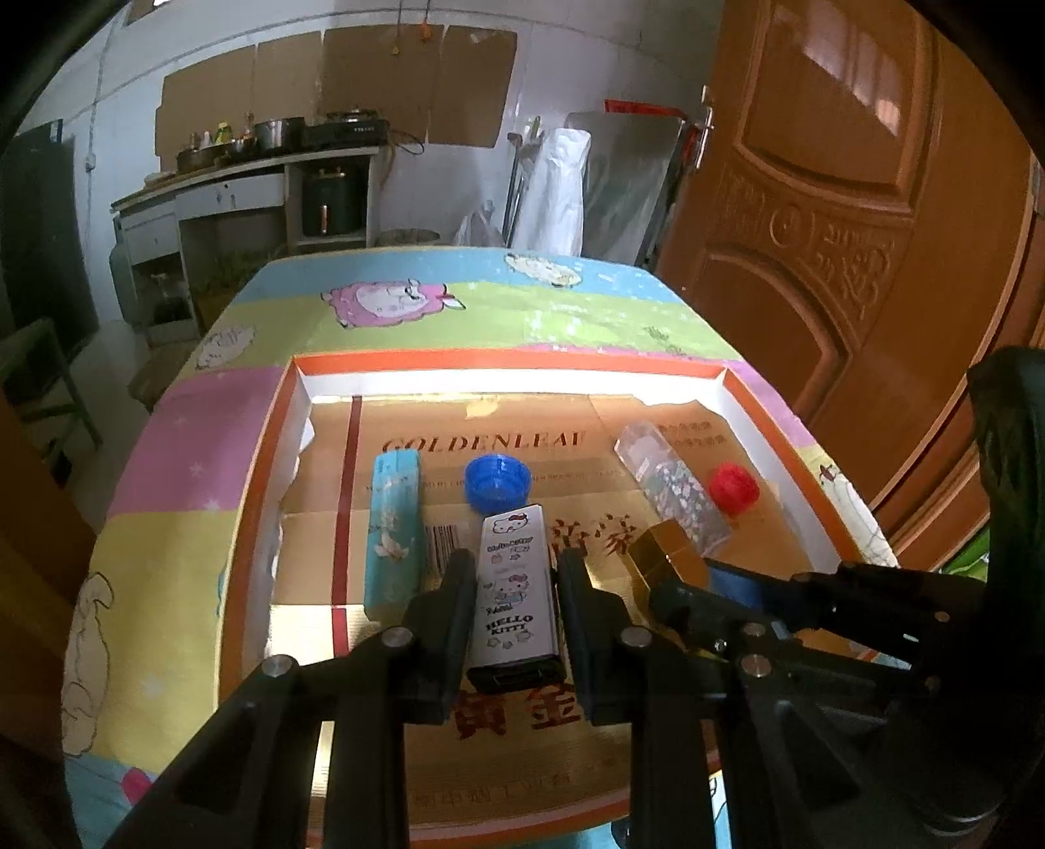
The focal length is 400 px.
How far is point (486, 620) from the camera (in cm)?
10.3
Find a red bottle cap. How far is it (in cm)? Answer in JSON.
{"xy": [735, 488], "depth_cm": 20.2}
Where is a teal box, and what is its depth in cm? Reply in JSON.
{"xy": [397, 549], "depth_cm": 14.5}
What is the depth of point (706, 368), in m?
0.27
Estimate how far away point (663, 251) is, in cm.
94.3
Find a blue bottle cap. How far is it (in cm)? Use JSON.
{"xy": [498, 482], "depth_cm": 17.8}
